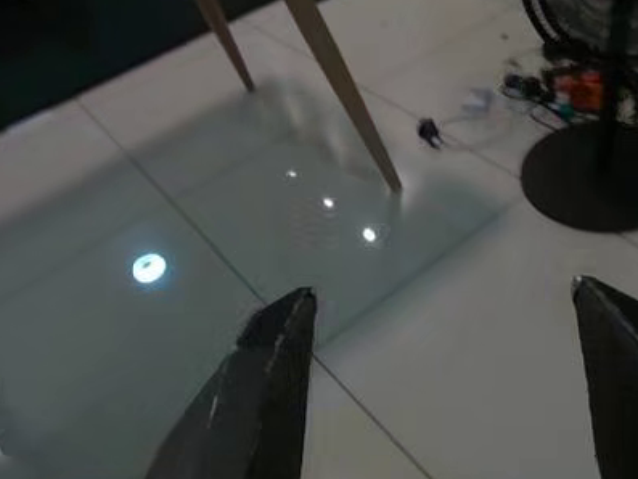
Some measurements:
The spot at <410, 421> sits 0.934 m from the camera.
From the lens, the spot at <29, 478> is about 1.019 m away.
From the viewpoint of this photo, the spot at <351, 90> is 1.135 m away.
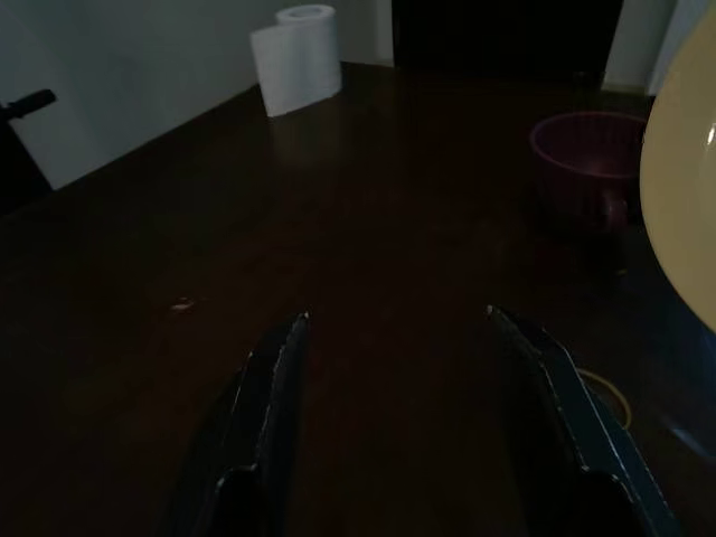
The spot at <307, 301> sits 0.310 m from the camera.
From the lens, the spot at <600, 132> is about 0.344 m away.
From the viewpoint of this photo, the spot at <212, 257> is 0.357 m away.
